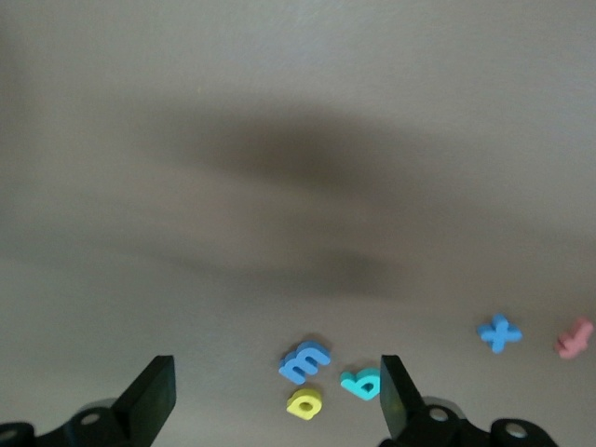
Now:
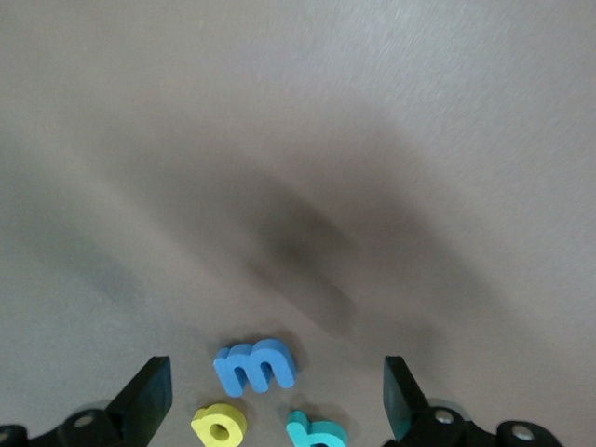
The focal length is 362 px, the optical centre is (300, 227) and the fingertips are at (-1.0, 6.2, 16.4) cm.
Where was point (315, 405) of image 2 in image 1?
[351, 364]
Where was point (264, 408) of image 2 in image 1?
[323, 380]
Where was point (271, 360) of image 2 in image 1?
[310, 354]
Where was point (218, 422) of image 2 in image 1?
[302, 401]
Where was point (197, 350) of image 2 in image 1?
[267, 368]
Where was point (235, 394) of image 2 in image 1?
[301, 382]
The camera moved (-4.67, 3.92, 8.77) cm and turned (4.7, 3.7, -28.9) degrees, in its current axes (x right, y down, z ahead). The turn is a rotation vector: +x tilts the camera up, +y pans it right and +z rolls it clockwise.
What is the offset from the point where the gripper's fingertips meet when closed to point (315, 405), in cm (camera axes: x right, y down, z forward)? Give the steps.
Same point in image 1: (351, 364)
Lens distortion: small
Corrected for the turn = (351, 364) rotated by (-4.7, -3.7, 28.9) degrees = (247, 400)
Disparity in x = 247 - 315 = -68 px
Pixels from centre = 247 - 300 = -53 px
Depth = (focal length * move right - pixels from centre * move ahead) / disparity = (362 * (-4.67) - (-53) * 8.77) / (-68) = (-1690.54 - (-464.81)) / (-68) = -1225.73 / (-68) = 18.0 cm
Right of the camera = (x - centre x) * depth / focal length = (315 - 300) * 18.0 / 362 = 0.7 cm
Down from the camera = (y - centre y) * depth / focal length = (405 - 227) * 18.0 / 362 = 8.9 cm
From the fingertips = (right, down, depth) - fingertips = (0.7, 8.9, 18.0) - (-1.0, 6.2, 16.4) = (1.7, 2.7, 1.6) cm
Is that point where the fingertips would close? no
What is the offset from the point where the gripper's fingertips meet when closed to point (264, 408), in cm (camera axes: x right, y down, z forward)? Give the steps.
Same point in image 1: (323, 380)
Lens distortion: small
Corrected for the turn = (323, 380) rotated by (-4.7, -3.7, 28.9) degrees = (213, 402)
Disparity in x = 213 - 264 = -51 px
Pixels from centre = 213 - 300 = -87 px
Depth = (focal length * move right - pixels from centre * move ahead) / disparity = (362 * (-4.67) - (-87) * 8.77) / (-51) = (-1690.54 - (-762.99)) / (-51) = -927.55 / (-51) = 18.2 cm
Right of the camera = (x - centre x) * depth / focal length = (264 - 300) * 18.2 / 362 = -1.8 cm
Down from the camera = (y - centre y) * depth / focal length = (408 - 227) * 18.2 / 362 = 9.1 cm
From the fingertips = (right, down, depth) - fingertips = (-1.8, 9.1, 18.2) - (-1.0, 6.2, 16.4) = (-0.8, 2.9, 1.8) cm
Is that point where the fingertips would close? no
